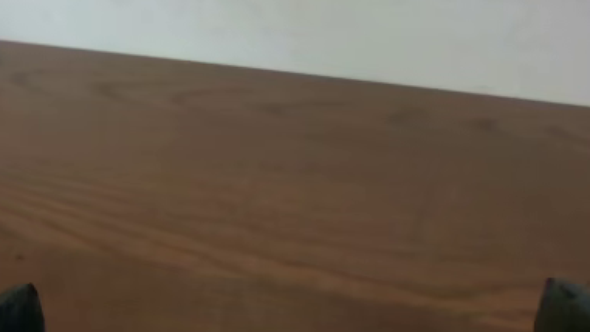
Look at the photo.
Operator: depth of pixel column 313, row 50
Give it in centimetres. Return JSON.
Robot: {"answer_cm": 58.5}
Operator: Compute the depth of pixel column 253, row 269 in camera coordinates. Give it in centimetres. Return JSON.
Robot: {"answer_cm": 34.0}
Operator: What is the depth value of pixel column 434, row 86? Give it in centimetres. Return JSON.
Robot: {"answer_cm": 58.3}
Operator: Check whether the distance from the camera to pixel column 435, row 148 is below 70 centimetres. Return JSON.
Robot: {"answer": true}
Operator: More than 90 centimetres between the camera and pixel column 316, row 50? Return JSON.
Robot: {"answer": false}
